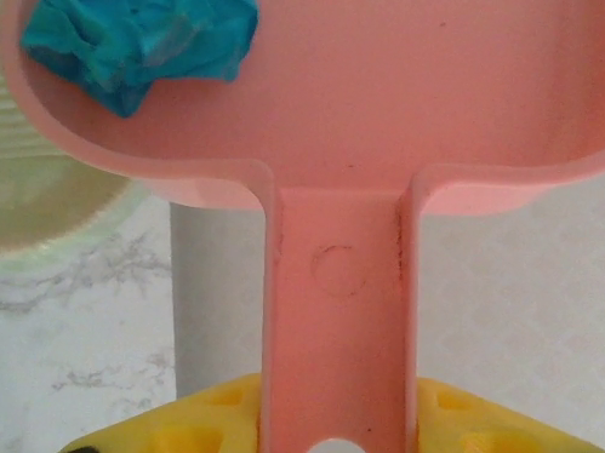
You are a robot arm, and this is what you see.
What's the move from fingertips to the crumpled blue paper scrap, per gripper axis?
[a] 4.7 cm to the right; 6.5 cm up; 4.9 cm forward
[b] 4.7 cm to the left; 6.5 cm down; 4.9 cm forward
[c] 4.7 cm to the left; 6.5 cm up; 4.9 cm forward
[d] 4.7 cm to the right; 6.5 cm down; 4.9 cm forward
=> c
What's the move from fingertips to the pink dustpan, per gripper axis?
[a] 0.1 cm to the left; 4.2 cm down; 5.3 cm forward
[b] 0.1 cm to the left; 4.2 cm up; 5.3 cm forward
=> b
